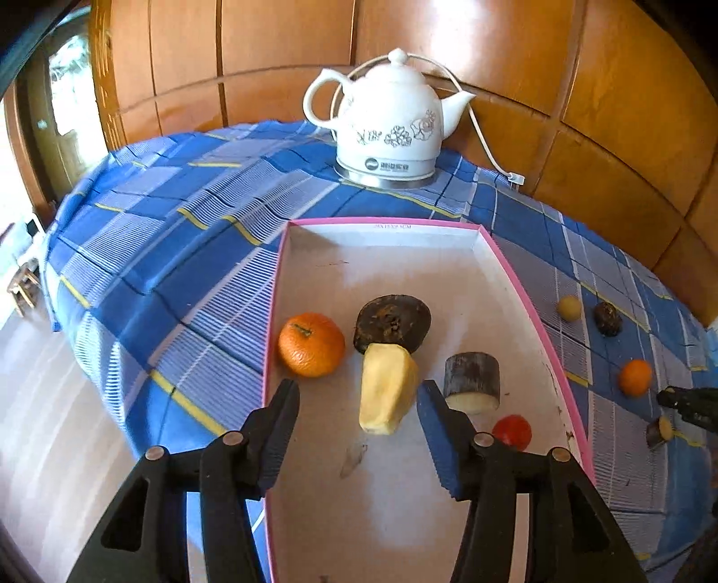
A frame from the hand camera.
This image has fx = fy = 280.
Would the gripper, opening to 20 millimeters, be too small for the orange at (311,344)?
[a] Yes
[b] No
[a]
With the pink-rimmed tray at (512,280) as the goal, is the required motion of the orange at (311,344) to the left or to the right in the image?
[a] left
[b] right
[b]
